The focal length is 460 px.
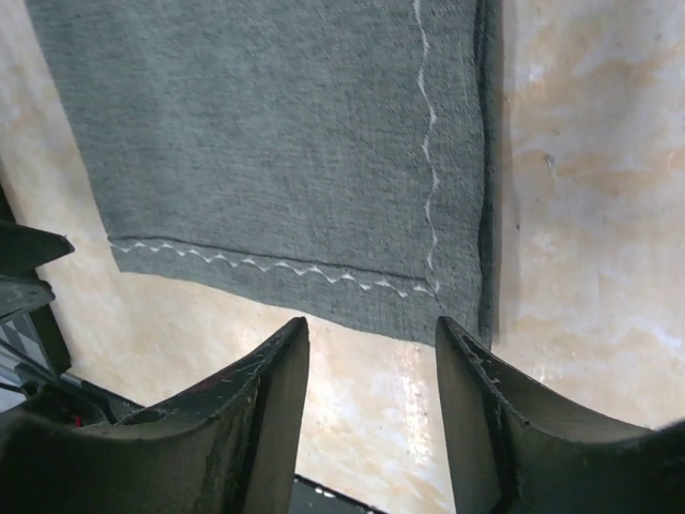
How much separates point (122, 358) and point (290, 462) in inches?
15.06

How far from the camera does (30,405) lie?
55.1 centimetres

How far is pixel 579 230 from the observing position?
0.523ft

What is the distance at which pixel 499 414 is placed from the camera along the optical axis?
7.2cm

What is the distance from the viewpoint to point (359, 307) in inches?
8.92

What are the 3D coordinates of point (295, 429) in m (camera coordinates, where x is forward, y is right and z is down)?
(0.120, -0.012, 0.044)

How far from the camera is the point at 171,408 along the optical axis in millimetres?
79

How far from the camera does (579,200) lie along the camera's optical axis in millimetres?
155

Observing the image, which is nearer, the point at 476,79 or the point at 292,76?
the point at 476,79

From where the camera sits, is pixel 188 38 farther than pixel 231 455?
Yes

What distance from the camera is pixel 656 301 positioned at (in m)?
0.154

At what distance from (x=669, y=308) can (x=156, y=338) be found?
355 millimetres

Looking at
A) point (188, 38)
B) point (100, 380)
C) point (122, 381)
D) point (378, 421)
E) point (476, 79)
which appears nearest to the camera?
point (476, 79)

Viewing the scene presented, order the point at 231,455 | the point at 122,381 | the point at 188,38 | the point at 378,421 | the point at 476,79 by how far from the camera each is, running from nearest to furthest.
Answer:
the point at 231,455 < the point at 476,79 < the point at 188,38 < the point at 378,421 < the point at 122,381

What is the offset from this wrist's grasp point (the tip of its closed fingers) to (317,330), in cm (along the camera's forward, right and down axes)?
(11.9, -2.4, 2.0)

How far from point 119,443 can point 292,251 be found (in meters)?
0.200

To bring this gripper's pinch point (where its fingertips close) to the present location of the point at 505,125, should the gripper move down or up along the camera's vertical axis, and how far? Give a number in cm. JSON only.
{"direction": "up", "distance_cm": 6.8}

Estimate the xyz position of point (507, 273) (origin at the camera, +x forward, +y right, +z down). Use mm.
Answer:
(183, 67, 7)

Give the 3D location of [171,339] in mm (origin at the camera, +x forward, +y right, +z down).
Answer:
(372, -132, 65)

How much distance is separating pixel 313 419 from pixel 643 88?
265mm

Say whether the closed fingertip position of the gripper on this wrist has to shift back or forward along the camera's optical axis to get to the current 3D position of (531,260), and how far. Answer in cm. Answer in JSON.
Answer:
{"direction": "forward", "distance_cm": 2.6}

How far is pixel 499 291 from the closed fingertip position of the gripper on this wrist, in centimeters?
6.9

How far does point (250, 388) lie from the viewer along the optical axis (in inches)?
3.46

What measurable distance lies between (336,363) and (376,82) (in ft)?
0.523

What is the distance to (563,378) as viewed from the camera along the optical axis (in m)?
0.189

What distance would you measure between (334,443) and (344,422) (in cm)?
2.8
